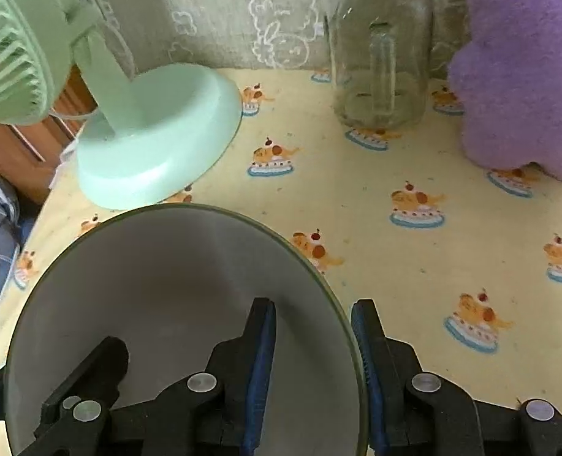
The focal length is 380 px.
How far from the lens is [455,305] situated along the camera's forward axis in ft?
0.683

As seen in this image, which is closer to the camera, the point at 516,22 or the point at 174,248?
the point at 174,248

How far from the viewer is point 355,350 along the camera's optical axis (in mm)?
88

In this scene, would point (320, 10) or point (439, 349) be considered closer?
point (439, 349)

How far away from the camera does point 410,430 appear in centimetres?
6.5

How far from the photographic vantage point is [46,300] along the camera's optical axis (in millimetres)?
122

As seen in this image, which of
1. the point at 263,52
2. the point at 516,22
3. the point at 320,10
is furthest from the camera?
the point at 263,52

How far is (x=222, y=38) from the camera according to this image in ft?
1.120

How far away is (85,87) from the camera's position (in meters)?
0.412

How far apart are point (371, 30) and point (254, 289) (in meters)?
0.169

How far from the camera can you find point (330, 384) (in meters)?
0.097

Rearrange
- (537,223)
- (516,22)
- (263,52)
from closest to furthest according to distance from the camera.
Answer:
(516,22), (537,223), (263,52)

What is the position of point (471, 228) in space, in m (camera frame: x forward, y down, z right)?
(0.230, 0.001, 0.127)

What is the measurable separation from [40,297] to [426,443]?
0.133 m

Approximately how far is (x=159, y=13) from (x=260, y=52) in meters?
0.115

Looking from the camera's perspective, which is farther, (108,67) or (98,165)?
(98,165)

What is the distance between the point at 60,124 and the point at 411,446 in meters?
0.643

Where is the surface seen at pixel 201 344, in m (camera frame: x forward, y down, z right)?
(0.147, 0.048, -0.033)

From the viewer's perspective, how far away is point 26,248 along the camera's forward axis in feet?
0.983

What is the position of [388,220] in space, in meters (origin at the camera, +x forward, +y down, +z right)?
(0.246, -0.005, 0.072)

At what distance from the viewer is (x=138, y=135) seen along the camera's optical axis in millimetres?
309

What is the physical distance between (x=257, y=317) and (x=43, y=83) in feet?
0.555

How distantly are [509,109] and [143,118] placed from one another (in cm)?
29.1
